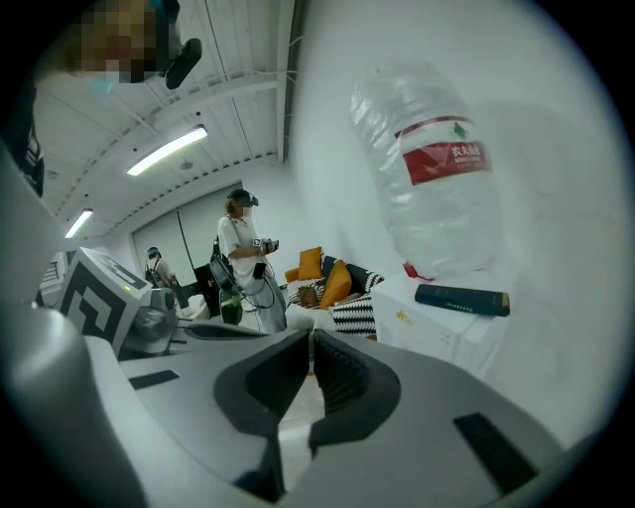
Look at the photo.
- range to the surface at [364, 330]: 0.78 meters
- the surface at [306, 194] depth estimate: 2.22 meters
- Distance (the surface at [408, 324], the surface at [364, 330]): 0.59 meters
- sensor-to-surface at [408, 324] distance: 0.27 meters
